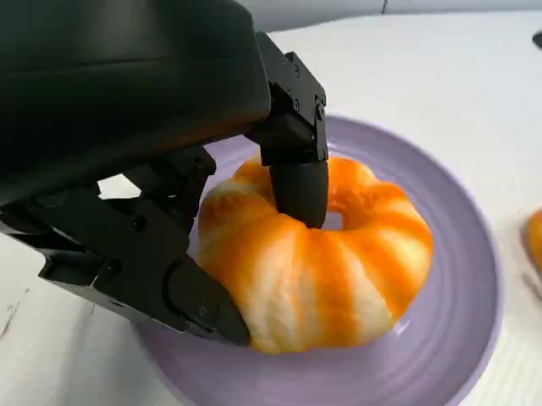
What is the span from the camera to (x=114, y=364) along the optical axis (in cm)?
16.9

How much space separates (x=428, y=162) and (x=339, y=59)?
0.499ft

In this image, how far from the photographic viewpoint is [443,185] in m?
0.21

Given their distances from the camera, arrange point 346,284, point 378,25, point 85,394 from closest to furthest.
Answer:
point 346,284 → point 85,394 → point 378,25

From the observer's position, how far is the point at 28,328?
0.590 ft

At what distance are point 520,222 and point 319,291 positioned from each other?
0.593 ft

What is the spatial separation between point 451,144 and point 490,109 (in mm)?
61

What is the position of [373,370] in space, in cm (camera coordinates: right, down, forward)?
(5.0, 8.4, 16.8)

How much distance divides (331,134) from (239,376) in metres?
0.17

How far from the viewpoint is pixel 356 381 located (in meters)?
0.17

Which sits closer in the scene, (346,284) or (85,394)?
(346,284)

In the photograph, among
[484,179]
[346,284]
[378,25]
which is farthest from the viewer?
[378,25]

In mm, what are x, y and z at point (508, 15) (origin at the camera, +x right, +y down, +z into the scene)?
(259, -211, 367)

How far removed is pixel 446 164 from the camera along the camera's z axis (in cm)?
24.4

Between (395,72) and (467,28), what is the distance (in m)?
0.12

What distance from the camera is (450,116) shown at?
274 mm

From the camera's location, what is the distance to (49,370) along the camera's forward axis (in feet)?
0.55

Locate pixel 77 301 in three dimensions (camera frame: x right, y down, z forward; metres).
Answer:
(-0.113, 0.056, 0.188)

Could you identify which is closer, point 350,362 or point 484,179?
point 350,362

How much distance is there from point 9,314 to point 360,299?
0.633 feet

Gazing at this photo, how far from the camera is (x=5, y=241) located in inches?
8.23

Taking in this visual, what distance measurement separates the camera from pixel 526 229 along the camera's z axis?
8.12 inches

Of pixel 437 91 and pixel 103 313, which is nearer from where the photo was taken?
pixel 103 313
